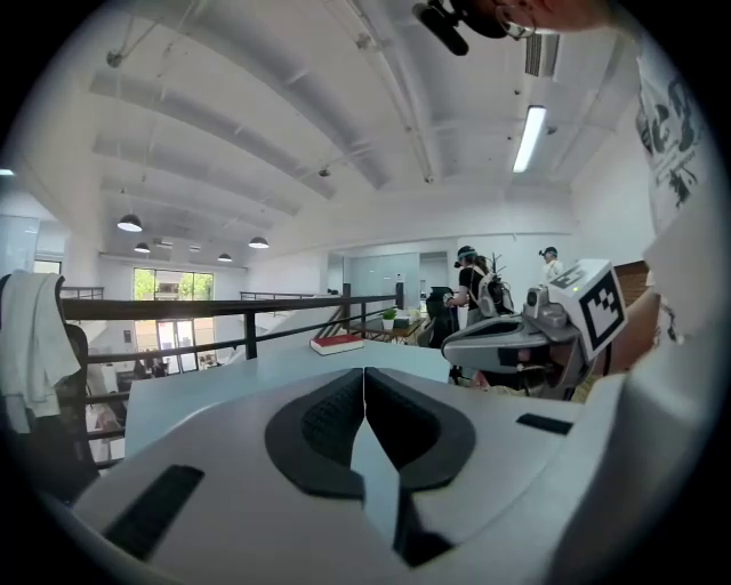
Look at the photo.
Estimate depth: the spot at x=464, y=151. 2.48 metres.
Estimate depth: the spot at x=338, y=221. 4.86 metres.
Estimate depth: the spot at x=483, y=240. 3.04 metres.
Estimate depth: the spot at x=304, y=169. 3.70 metres.
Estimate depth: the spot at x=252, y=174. 3.48 metres.
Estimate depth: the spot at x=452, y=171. 3.16 metres.
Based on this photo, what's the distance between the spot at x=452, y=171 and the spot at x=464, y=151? 0.68 metres.
